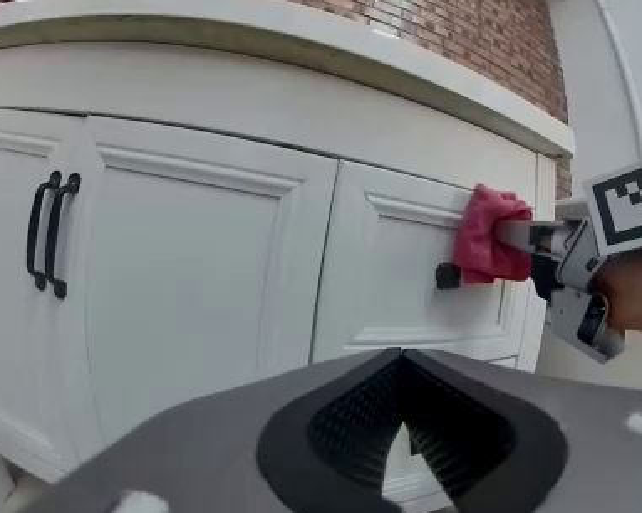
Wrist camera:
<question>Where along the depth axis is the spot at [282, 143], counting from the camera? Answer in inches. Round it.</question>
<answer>10 in.</answer>
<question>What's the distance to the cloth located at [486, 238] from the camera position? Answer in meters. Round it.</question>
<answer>0.25 m.</answer>
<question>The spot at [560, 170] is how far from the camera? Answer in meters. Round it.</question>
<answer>0.83 m.</answer>
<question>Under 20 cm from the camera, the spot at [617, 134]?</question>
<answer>No.</answer>
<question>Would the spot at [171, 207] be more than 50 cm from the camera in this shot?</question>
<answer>No.</answer>
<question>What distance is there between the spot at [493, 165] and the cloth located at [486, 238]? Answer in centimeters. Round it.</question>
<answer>12 cm.</answer>
